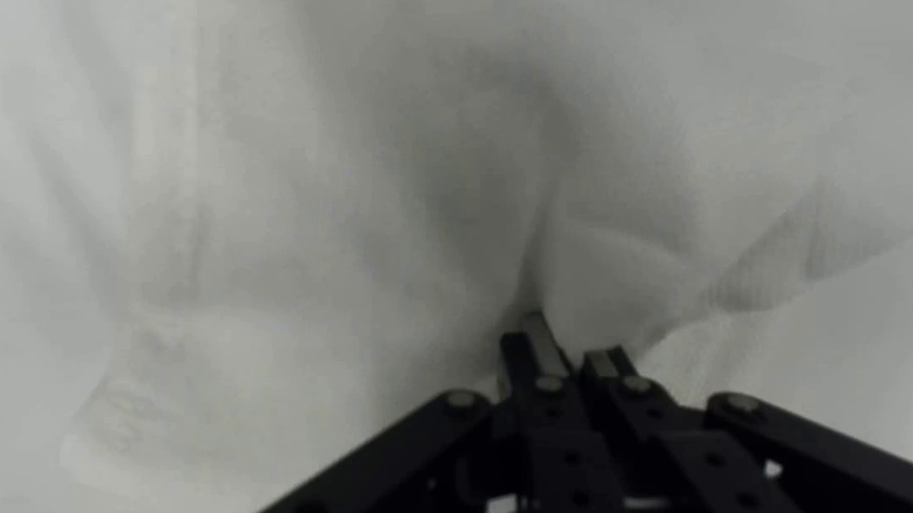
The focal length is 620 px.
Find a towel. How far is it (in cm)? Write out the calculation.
Location: (441, 159)
Edges: (128, 246), (896, 246)
Apparent size = 896 − 128 = 768 px
Real size ≈ 21.1 cm
Depth = focal length × real size ÷ apparent size = 620 × 21.1 ÷ 768 = 17.0 cm
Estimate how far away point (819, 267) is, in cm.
16.6
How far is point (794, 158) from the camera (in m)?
0.15
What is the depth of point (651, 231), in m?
0.15
